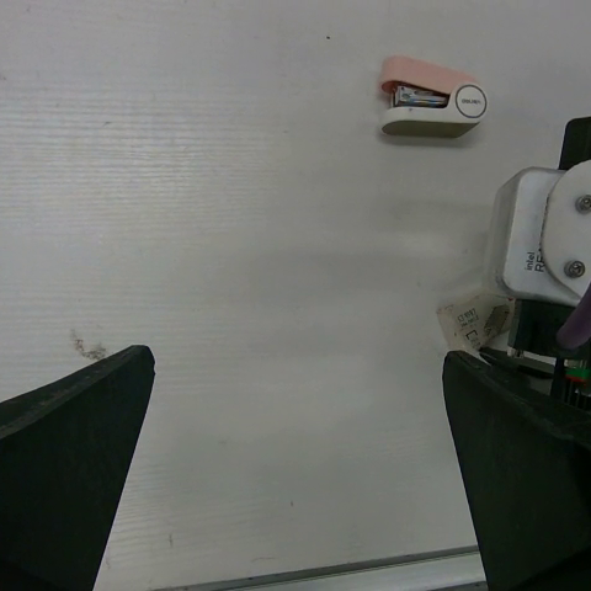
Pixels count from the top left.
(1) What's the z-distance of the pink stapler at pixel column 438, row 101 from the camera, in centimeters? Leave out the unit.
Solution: 28.9
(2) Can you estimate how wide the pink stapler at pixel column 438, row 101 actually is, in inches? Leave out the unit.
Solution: 1.6
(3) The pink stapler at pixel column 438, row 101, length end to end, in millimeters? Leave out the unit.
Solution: 59
